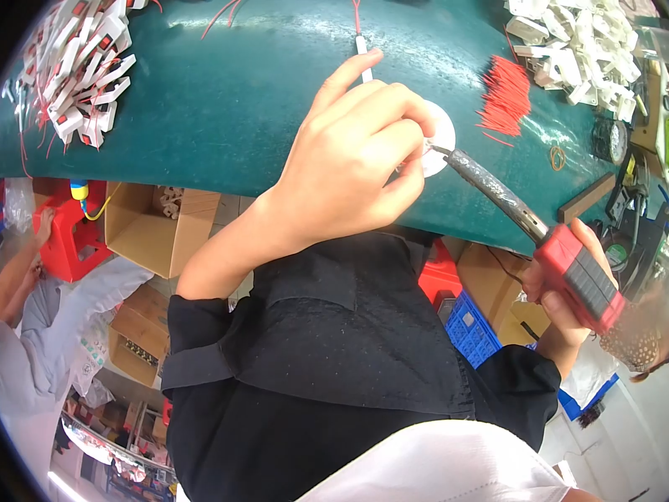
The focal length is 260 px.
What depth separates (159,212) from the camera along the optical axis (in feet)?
3.079

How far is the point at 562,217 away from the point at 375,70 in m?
0.354

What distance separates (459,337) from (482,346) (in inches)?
6.06

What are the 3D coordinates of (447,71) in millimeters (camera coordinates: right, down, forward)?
(116, -194, 206)

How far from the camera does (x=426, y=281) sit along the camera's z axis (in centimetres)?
82.8

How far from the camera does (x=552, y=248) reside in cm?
11.1

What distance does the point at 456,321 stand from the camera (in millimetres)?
1044

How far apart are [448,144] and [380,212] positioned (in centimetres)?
9.6

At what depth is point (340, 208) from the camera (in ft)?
0.472

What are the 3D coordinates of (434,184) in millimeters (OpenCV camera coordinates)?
(113, -76, 271)

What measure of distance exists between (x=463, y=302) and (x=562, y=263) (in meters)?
1.034

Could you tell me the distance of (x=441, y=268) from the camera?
2.778ft

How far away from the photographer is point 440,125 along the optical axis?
17.8 cm

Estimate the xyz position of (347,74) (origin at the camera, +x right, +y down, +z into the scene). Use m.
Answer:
(0.005, -0.107, 0.129)

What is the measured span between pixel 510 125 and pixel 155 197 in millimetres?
1169

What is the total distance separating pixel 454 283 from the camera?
791 mm

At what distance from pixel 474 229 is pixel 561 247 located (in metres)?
0.200

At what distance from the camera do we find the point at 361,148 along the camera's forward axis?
0.396 feet
